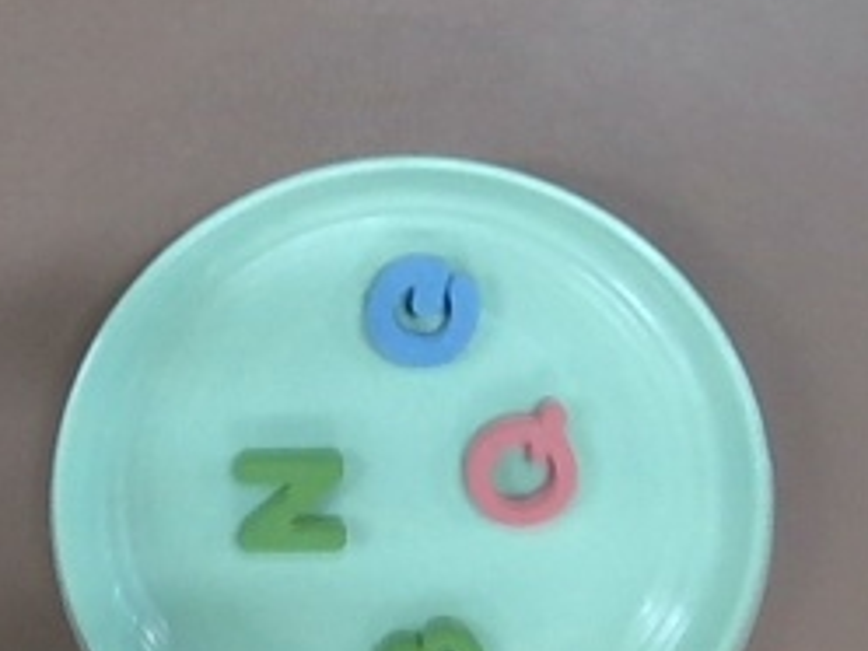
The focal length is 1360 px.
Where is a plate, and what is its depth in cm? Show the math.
Position in the image: (407, 509)
Endpoints: (54, 505), (771, 505)
Apparent size = 771 − 54 = 717 px
True size ≈ 20.1 cm
Distance from the camera = focal length × true size / apparent size = 1360 × 20.1 / 717 = 38.1 cm
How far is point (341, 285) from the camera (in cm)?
38.2
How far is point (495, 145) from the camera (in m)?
0.376
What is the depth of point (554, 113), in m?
0.374
